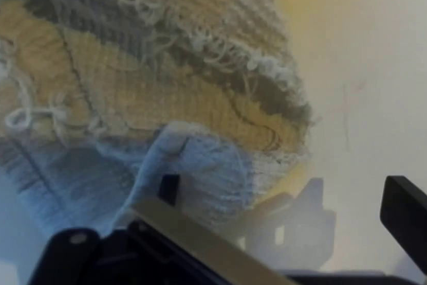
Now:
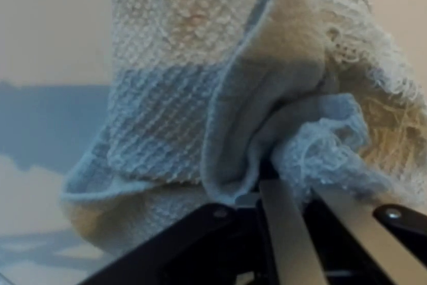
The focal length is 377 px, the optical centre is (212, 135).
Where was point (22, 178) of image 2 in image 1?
out of view
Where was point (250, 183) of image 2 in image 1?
moved
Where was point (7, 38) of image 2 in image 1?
out of view
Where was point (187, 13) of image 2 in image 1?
out of view
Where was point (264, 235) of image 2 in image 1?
on the gripper
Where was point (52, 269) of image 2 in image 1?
out of view
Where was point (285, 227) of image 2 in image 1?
on the gripper
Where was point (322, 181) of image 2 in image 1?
moved
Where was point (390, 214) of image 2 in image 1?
on the gripper
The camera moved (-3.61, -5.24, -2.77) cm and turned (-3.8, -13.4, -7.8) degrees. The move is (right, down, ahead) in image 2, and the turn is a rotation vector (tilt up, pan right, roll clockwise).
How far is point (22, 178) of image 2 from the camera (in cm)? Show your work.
In image 1: out of view, so can't triangulate
Estimated depth ≈ 22.1 cm
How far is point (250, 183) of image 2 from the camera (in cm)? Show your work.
In image 1: it moved, so can't triangulate
Estimated depth ≈ 14.8 cm
